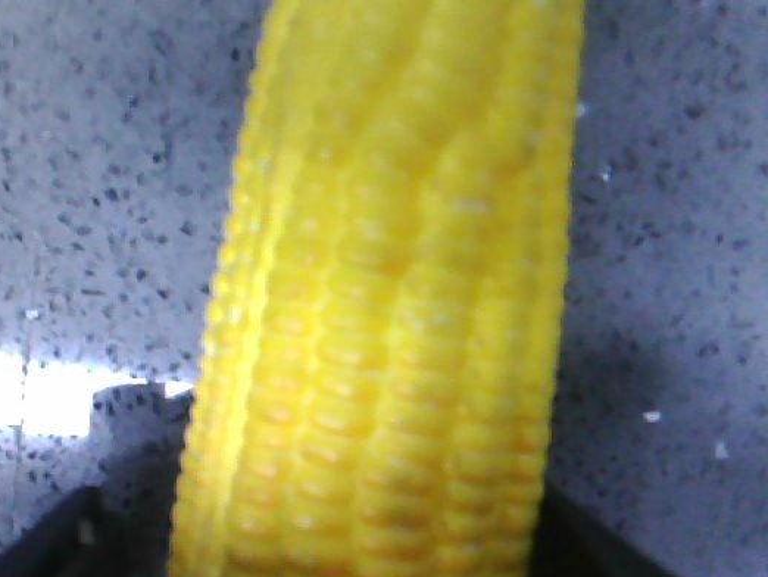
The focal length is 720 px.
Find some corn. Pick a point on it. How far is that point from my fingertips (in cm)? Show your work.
Where the fingertips would meet: at (311, 534), depth: about 11.7 cm
Corn: at (361, 479), depth: about 8.6 cm
Ahead = object depth - fingertip depth = 8.6 - 11.7 = -3.1 cm
Right of the fingertips: about 0.5 cm
Down from the fingertips: about -1.5 cm
Straight-line distance = sqrt(ahead^2 + right^2 + down^2) = sqrt((-3.1)^2 + 0.5^2 + (-1.5)^2) = 3.5 cm
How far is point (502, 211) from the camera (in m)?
0.088
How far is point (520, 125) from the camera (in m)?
0.088
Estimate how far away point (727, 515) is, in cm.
13.6
